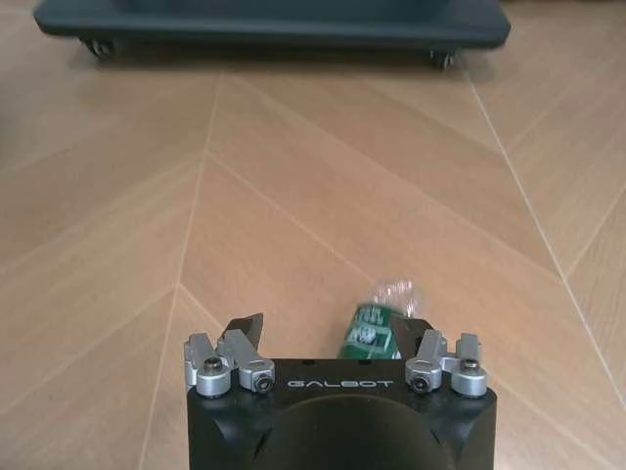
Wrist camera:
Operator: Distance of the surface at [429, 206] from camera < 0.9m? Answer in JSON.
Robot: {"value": true}
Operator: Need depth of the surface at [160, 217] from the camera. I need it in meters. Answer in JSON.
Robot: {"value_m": 0.412}
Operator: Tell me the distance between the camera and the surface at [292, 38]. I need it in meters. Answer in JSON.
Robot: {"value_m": 0.534}
